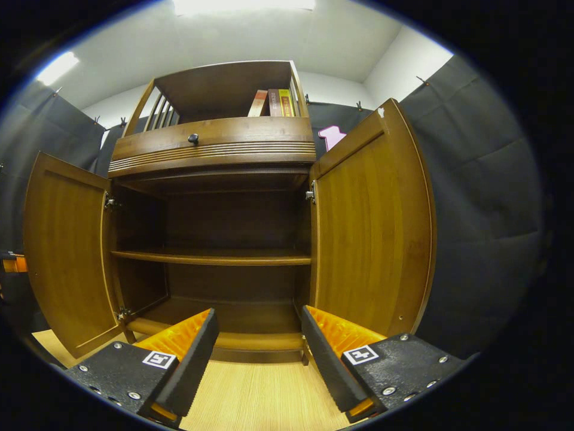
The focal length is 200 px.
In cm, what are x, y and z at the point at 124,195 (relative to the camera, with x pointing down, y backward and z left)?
(-7.4, -41.6, 47.7)

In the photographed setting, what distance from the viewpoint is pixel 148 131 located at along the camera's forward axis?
37.3 centimetres

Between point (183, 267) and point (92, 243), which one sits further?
point (183, 267)

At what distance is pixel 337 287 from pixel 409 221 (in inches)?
7.86

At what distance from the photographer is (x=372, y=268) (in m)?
0.215

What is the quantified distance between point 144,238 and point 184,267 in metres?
0.236

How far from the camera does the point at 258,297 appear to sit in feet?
2.323

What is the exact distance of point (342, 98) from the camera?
5.752 ft

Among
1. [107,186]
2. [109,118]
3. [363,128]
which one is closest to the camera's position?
[363,128]

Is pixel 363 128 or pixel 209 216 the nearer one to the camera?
pixel 363 128

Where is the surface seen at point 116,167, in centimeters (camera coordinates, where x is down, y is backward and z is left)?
(-15.6, -34.6, 44.6)

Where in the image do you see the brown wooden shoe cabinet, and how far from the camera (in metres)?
(220, 179), 0.467 metres

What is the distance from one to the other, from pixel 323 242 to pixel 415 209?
24.4 centimetres

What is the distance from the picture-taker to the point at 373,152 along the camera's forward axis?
0.207 m

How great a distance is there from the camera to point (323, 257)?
14.78 inches

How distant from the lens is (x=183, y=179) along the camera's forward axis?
429 mm

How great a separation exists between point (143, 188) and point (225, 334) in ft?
1.864

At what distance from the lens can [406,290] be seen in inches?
5.87
